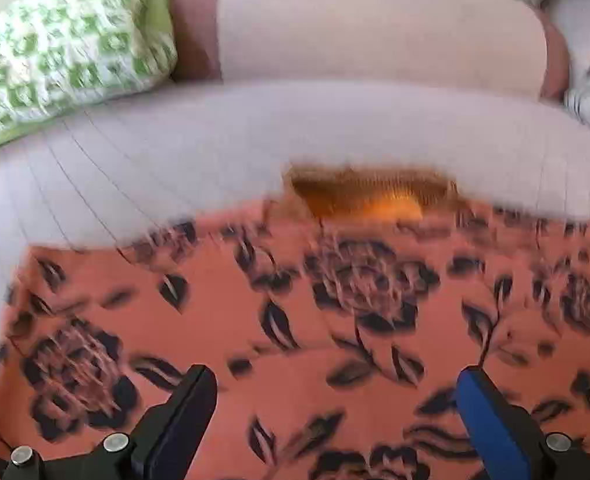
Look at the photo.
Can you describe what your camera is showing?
A reddish cloth with a dark floral pattern lies in front of a brown container with something orange in it, on a pale surface with cushions behind, and my black gripper fingers show at the bottom.
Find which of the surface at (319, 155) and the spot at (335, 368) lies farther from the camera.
The surface at (319, 155).
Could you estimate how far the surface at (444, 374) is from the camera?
About 168 mm.
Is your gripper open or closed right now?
It's open
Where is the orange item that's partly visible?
In the brown container
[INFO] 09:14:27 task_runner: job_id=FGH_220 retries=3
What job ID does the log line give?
The job ID is FGH_220.
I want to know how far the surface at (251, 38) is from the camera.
About 439 mm.
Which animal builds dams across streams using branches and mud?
Beavers build dams from branches and mud.
